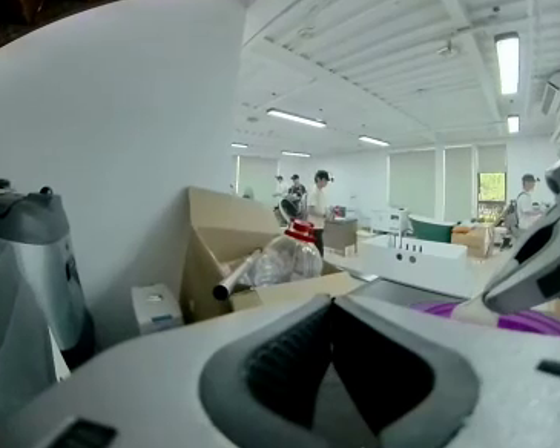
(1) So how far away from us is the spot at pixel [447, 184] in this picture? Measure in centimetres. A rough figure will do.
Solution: 392 cm
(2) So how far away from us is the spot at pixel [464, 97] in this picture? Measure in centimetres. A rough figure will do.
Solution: 232 cm
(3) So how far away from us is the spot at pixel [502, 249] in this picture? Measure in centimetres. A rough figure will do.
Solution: 354 cm
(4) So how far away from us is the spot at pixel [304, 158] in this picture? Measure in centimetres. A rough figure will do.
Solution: 522 cm
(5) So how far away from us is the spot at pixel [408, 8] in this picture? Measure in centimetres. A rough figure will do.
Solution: 111 cm
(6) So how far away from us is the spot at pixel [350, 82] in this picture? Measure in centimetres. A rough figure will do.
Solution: 257 cm
